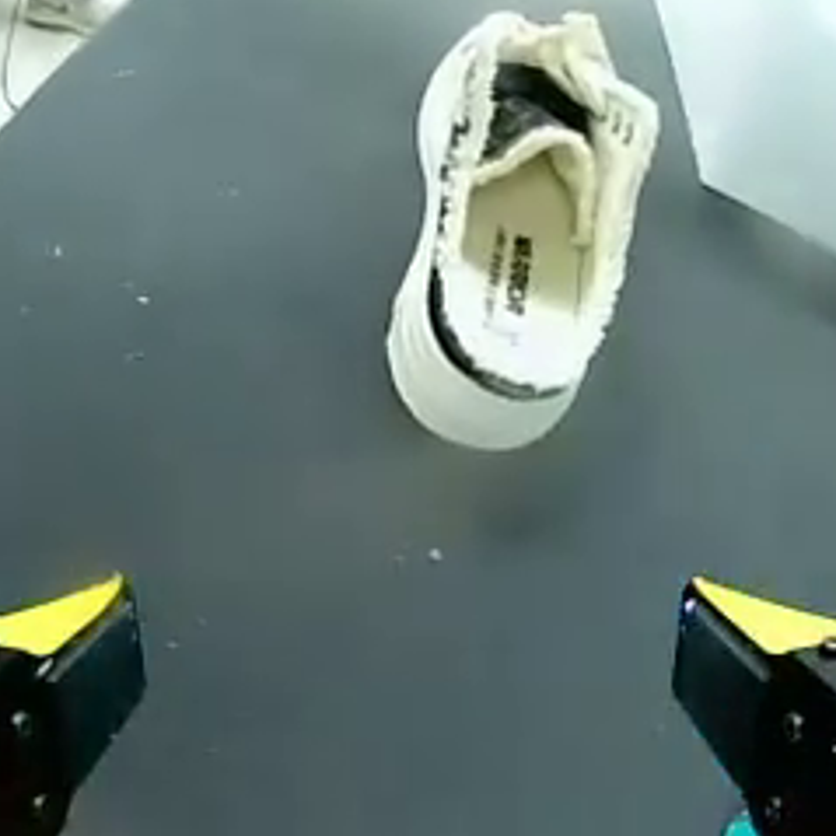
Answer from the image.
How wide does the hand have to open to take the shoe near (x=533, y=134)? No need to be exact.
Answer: 83 millimetres
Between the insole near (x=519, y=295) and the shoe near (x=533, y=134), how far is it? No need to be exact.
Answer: 66 millimetres
